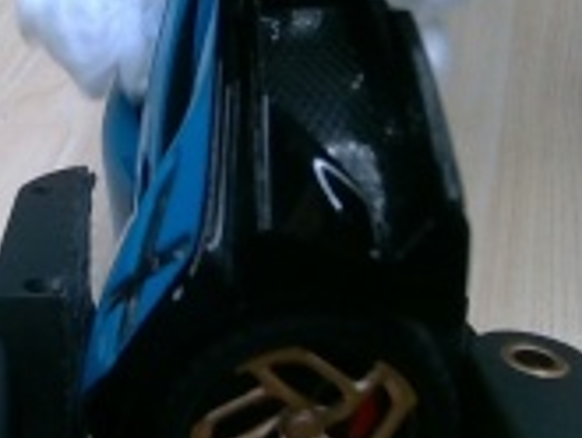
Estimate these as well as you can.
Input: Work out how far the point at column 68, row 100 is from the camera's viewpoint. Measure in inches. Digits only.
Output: 9.5
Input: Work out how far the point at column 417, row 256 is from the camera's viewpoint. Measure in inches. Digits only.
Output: 2.7
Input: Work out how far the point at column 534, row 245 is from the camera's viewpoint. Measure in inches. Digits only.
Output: 8.3
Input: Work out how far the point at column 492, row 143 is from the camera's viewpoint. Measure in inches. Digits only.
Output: 9.1
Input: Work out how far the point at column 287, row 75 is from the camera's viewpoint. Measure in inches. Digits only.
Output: 2.8
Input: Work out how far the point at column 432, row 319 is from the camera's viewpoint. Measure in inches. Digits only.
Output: 2.8
